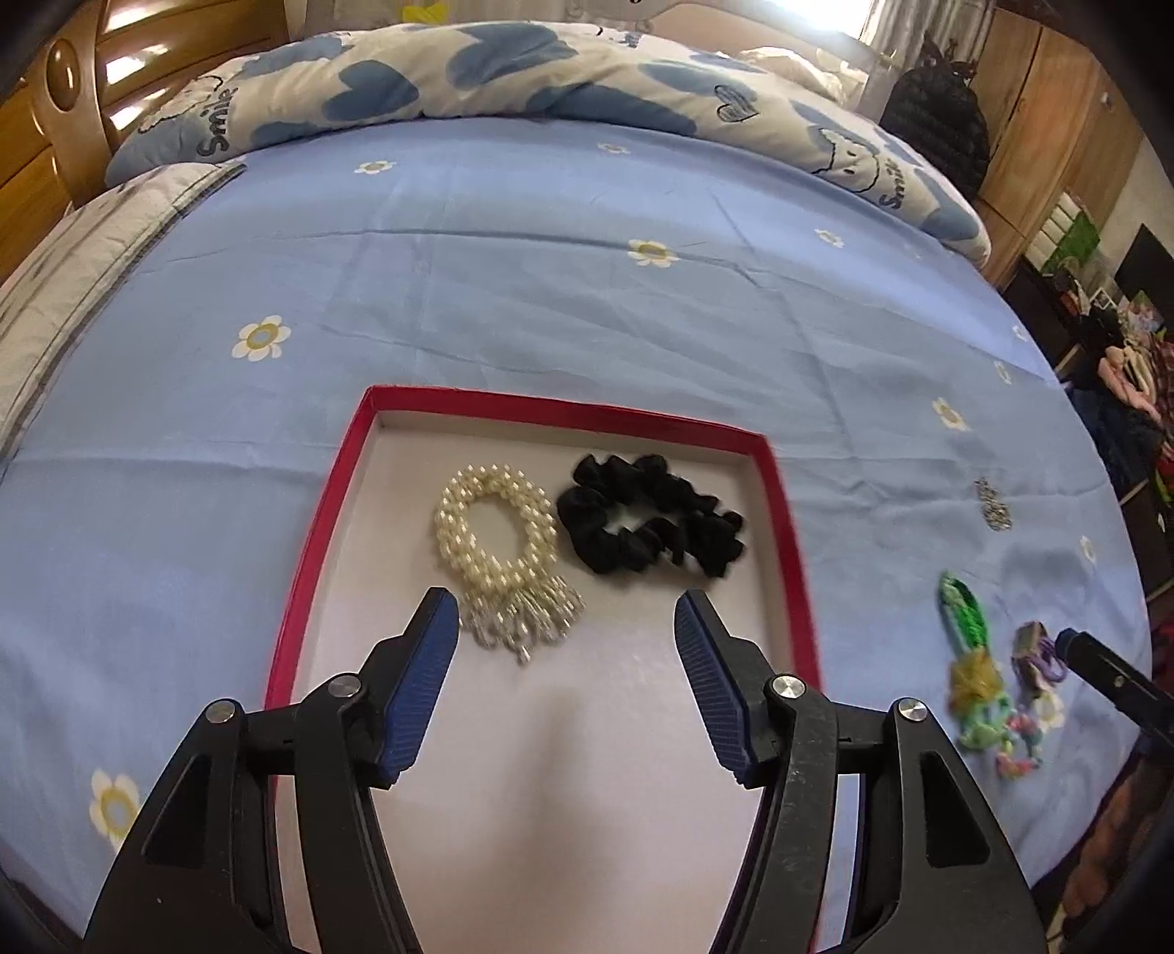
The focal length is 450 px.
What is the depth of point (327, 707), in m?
0.07
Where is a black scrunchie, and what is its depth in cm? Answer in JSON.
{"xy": [706, 534], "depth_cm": 19.1}
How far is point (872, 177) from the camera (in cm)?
58.7
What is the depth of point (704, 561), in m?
0.19
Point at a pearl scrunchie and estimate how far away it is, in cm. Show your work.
Pixel: (515, 604)
Endpoints: (461, 576), (555, 545)
Apparent size = sqrt((555 - 461)**2 + (576 - 545)**2) = 99 px
Real size ~ 4.3 cm
Depth = focal length * real size / apparent size = 450 * 4.3 / 99 = 19.5 cm
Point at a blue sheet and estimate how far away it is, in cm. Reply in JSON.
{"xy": [458, 253], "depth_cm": 32.1}
